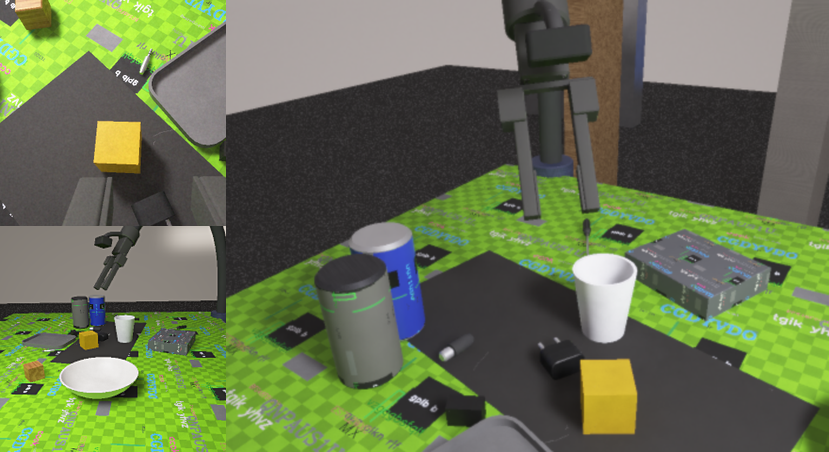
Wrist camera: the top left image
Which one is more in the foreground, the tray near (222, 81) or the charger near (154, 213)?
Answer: The charger is closest.
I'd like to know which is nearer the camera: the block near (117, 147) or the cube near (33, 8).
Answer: I'd say the block.
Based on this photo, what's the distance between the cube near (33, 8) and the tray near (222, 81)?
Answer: About 0.256 m.
